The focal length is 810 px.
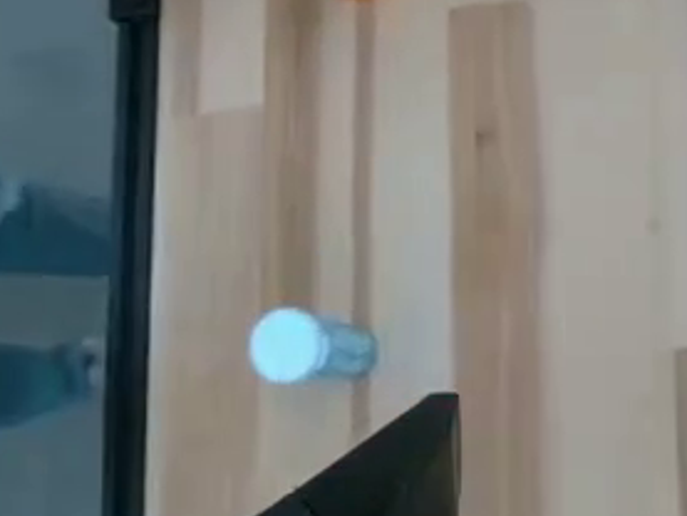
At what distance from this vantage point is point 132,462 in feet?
1.251

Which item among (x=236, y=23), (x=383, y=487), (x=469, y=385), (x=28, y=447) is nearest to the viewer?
(x=383, y=487)

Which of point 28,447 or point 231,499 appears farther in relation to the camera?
point 28,447

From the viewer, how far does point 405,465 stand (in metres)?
0.081

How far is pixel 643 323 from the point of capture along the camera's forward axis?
30.1 centimetres

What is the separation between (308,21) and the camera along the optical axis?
1.249 feet

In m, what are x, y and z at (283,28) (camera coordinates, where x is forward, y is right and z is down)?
(0.385, -0.025, -0.104)

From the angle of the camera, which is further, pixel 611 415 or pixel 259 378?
pixel 259 378

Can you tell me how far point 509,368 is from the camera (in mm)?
320

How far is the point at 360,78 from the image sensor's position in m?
0.366

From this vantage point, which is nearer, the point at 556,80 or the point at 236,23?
the point at 556,80

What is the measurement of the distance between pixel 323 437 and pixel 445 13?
0.625 feet

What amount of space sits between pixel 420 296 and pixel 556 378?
0.220 ft

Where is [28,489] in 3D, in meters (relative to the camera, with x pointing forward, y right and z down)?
(1.385, -0.479, 0.365)

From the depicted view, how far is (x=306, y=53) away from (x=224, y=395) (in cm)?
15.6

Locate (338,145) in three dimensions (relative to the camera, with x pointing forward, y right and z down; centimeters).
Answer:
(36.5, 0.0, -4.9)

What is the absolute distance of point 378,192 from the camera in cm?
35.5

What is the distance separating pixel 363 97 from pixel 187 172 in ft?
0.293

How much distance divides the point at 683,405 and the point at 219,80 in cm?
25.2

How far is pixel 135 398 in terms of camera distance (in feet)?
1.265

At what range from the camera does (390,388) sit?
13.35 inches

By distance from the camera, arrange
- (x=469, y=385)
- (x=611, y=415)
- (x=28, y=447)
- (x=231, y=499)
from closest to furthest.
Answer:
(x=611, y=415) < (x=469, y=385) < (x=231, y=499) < (x=28, y=447)

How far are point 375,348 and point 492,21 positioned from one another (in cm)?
14.9
